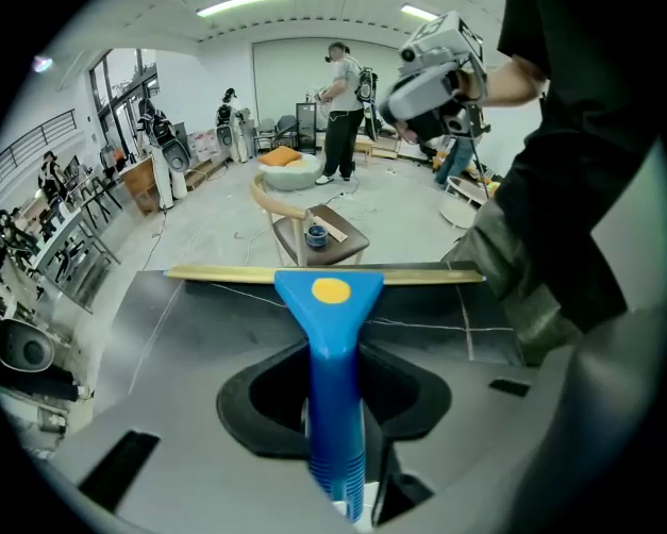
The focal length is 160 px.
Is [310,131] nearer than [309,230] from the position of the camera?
No

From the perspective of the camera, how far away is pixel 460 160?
5.761ft

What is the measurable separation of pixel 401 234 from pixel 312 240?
41.45 inches

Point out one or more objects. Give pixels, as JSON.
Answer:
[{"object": "handle", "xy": [337, 401]}, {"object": "blade", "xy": [323, 277]}]

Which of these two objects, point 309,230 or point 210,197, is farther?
point 210,197

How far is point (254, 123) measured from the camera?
8.516 ft

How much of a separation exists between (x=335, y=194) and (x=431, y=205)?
1247 mm

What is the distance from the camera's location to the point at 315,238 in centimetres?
63.3

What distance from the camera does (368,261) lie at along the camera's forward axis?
117.1cm

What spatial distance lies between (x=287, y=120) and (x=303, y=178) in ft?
7.26

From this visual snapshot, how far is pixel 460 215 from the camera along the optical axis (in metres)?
1.42

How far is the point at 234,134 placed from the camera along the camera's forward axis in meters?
2.21

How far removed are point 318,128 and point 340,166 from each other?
1.99 meters

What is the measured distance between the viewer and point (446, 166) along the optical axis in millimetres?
2084

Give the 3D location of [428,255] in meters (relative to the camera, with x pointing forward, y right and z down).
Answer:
(1.238, 0.801, -0.093)

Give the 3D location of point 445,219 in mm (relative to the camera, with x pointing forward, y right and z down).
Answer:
(1635, 1327, -559)

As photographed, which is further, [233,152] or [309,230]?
[233,152]

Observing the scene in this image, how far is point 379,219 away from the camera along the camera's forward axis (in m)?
1.51
